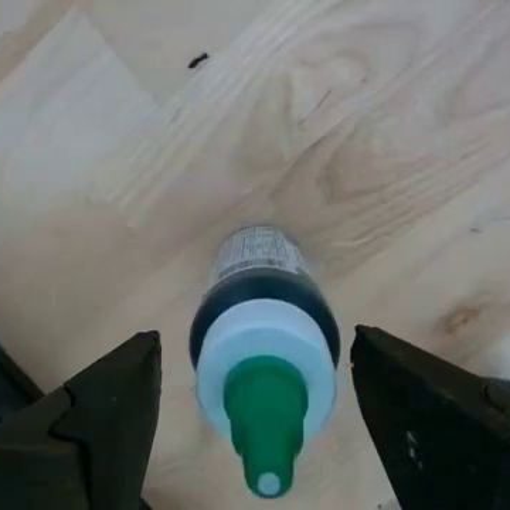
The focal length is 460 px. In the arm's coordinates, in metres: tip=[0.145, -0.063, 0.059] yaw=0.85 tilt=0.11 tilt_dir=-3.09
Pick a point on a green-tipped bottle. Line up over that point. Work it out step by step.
Green-tipped bottle: pixel (265, 353)
Going straight down, the gripper lands at: (253, 340)
Error right in the image ≈ 0.002 m
Error up in the image ≈ 0.007 m (as if seen from straight overhead; perspective puts the point's pixel below the landing spot)
Image right, in the arm's axes = (cos(yaw), sin(yaw)) = (cos(0.85), sin(0.85)) = (0.660, 0.751)
Image up, in the arm's axes = (-sin(yaw), cos(yaw)) = (-0.751, 0.660)
Move = error right × image right + error up × image up = 0.002 × (0.660, 0.751) + 0.007 × (-0.751, 0.660) = (-0.004, 0.006) m
New position = tip + move = (0.145, -0.063) + (-0.004, 0.006) = (0.141, -0.057) m
Length of the move = √((-0.004)² + 0.006²) = 0.007 m
Lined up to begin with (within 0.02 m)? 0.007 < 0.02, so yes
